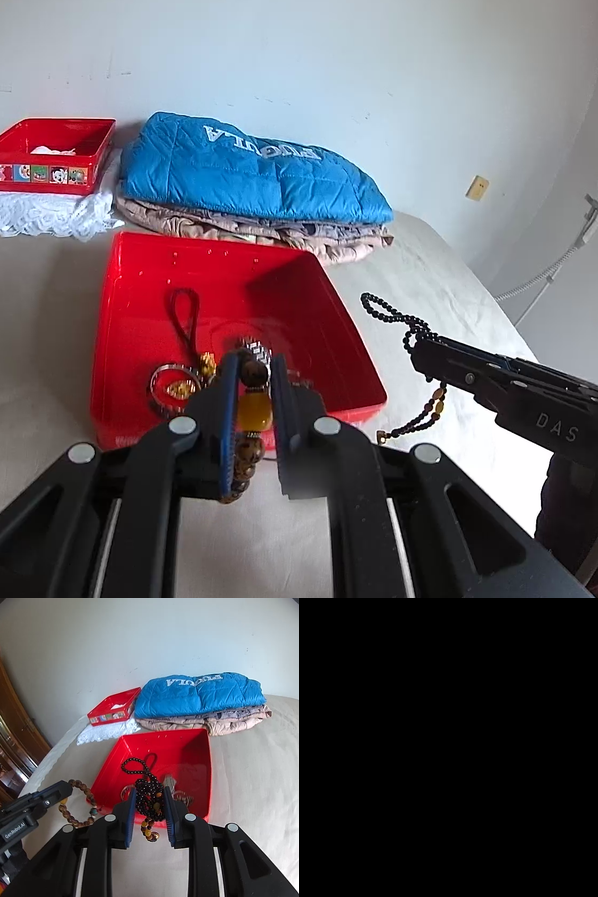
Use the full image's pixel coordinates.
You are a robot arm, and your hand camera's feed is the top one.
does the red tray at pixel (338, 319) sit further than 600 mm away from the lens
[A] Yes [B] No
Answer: B
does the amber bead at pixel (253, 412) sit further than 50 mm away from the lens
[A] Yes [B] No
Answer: A
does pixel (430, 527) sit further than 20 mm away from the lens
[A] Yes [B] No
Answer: A
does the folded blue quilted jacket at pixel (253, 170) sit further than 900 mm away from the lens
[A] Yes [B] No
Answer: B
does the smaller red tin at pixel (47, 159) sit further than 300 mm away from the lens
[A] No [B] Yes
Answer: B
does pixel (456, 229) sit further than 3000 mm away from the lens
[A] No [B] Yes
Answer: A
